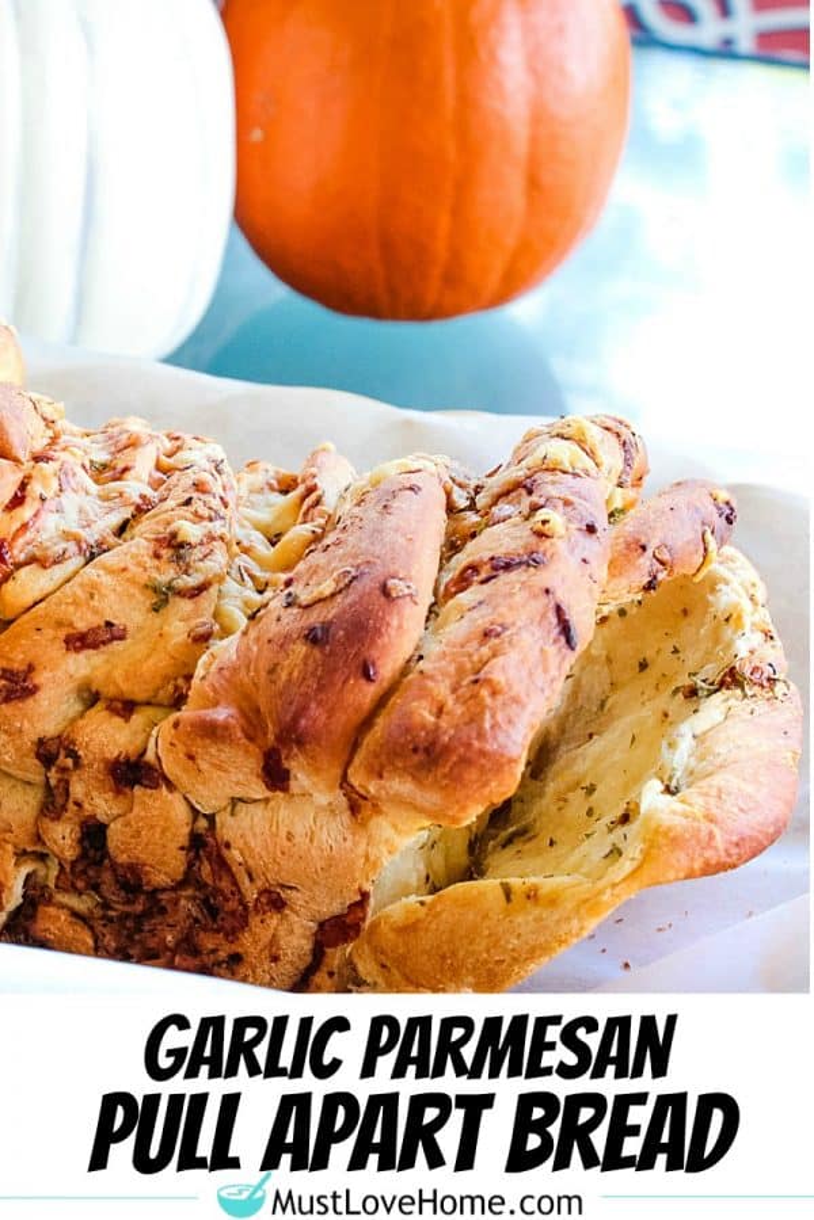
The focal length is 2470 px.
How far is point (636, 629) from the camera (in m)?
0.484
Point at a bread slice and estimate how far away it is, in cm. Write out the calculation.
Pixel: (607, 790)
Opposite edges: (387, 990), (773, 632)
Size in pixels = √((773 − 387)² + (990 − 632)²) = 526 px
Real size ≈ 9.5 cm
Depth = focal length × real size ÷ size in pixels = 2470 × 9.5 ÷ 526 = 44.6 cm
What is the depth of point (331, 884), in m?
0.426
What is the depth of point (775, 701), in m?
0.454
